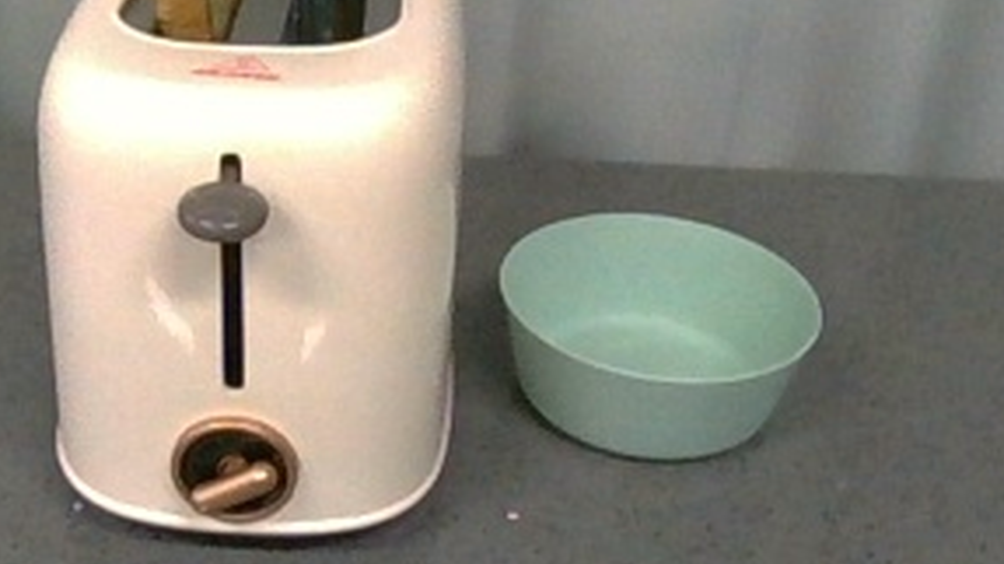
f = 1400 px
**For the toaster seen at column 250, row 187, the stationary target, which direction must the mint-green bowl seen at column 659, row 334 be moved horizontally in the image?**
left

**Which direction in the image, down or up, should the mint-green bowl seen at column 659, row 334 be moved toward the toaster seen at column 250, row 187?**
up

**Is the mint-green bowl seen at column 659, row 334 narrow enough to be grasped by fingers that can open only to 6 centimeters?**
no

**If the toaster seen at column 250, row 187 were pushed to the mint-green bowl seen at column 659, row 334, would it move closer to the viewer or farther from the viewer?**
farther

